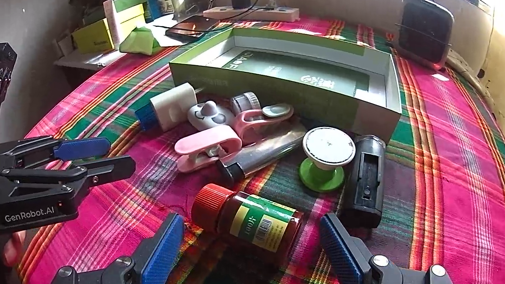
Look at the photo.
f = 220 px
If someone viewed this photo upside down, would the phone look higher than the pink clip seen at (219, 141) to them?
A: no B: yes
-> A: no
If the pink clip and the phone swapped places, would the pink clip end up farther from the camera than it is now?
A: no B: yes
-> B: yes
